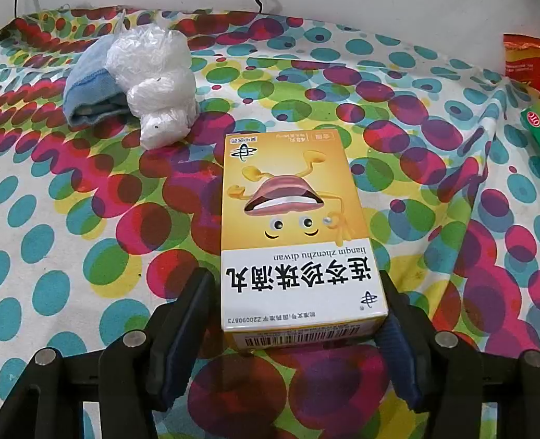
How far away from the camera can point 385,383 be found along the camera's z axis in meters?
0.09

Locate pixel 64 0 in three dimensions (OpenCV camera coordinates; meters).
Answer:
(-0.290, -0.288, 0.293)

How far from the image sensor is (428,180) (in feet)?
0.52

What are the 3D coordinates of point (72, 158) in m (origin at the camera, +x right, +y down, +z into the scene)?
(-0.129, -0.036, 0.177)

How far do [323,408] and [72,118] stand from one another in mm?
201

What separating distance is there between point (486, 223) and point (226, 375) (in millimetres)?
144

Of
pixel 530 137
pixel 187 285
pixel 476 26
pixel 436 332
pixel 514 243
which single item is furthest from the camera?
pixel 476 26

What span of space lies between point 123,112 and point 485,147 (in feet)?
0.73

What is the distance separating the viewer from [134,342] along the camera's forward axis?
0.08 metres

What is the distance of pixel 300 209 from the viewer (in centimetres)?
11.4

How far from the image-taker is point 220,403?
102 mm

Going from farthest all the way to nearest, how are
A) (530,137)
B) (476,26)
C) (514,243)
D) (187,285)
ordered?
(476,26)
(530,137)
(514,243)
(187,285)

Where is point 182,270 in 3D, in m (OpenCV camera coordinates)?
(-0.038, 0.022, 0.134)

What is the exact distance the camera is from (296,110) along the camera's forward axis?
0.19 meters

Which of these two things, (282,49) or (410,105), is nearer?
(410,105)

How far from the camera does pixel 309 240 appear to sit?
107 mm

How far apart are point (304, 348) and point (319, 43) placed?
9.51 inches

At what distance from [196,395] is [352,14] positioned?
12.22 inches

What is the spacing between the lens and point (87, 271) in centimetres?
13.4

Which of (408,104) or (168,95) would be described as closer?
(168,95)

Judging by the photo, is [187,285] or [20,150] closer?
[187,285]

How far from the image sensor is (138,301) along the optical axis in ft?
0.41
